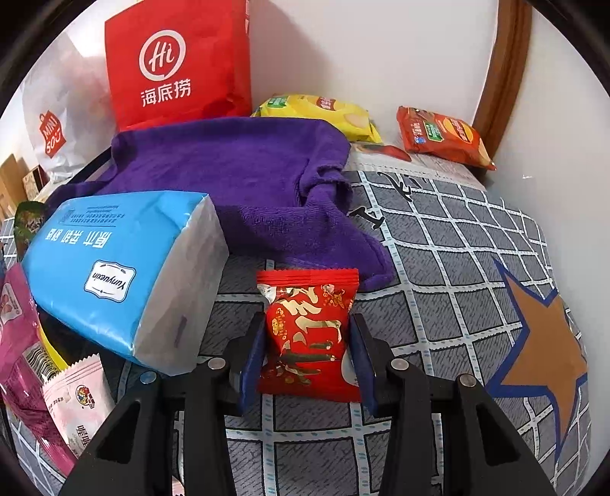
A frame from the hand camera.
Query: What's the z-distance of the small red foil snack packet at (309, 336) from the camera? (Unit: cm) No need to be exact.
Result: approximately 10 centimeters
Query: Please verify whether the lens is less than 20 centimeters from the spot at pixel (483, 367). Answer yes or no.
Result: yes
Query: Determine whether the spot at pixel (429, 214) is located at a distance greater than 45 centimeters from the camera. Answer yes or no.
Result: no
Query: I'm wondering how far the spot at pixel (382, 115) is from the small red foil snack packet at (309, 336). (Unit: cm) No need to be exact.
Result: approximately 43 centimeters
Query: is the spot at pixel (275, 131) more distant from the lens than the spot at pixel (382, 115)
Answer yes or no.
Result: no
